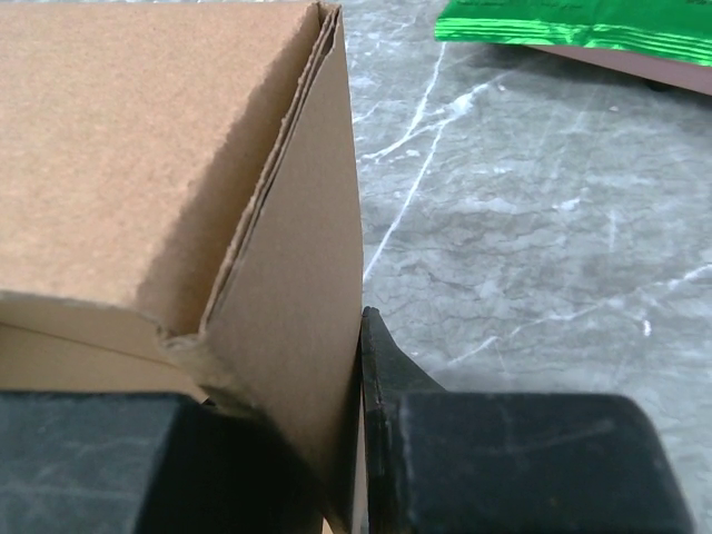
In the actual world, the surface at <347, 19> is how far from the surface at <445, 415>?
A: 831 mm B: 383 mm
B
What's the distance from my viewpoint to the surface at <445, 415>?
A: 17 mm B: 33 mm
B
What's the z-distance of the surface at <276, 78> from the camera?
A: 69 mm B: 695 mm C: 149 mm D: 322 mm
A
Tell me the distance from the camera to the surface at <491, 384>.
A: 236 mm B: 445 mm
A
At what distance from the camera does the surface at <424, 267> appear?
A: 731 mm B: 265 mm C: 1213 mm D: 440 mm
B
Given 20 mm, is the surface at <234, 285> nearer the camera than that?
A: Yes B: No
B
